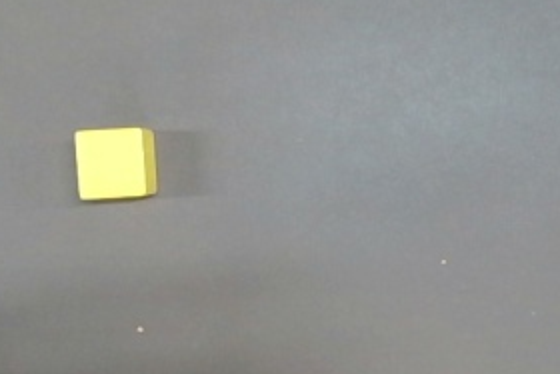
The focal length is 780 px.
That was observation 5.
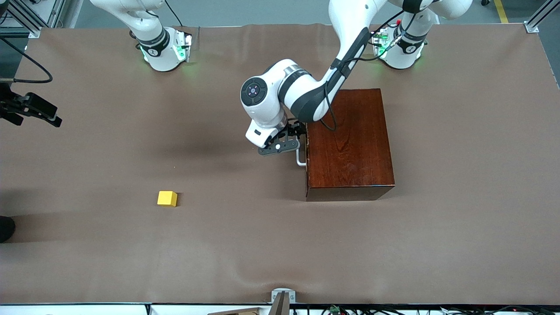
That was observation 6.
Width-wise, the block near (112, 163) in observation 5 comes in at 0.057 m.
